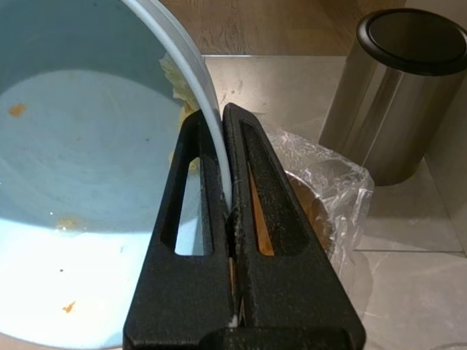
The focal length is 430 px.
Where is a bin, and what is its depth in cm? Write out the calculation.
Pixel: (413, 54)
Edge pixels: (345, 66), (442, 117)
Apparent size = sqrt((442 - 345)**2 + (117 - 66)**2) = 110 px
Physical size ~ 20.1 cm
Distance = focal length * physical size / apparent size = 430 * 20.1 / 110 = 78.6 cm
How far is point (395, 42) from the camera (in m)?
0.757
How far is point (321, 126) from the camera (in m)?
1.047
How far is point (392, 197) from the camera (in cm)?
90.7
